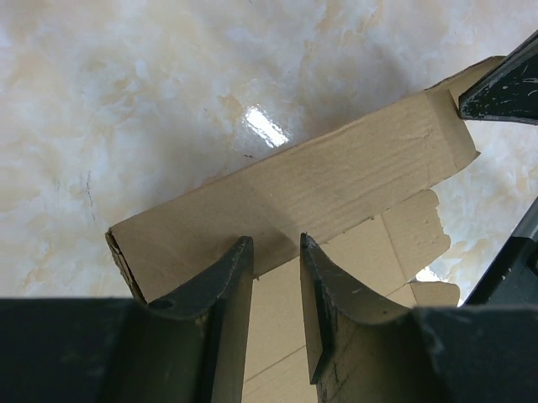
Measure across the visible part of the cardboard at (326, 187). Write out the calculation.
Actual size ≈ 19.6 cm
Edges: (124, 277), (465, 127)
Size in pixels = √((465 − 124)² + (277 − 127)²) = 373 px
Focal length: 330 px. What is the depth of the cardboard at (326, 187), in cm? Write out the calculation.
Depth = focal length × actual size / size in pixels = 330 × 19.6 / 373 = 17.3 cm
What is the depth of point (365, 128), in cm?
16.9
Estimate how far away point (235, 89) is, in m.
0.240
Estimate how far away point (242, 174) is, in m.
0.153
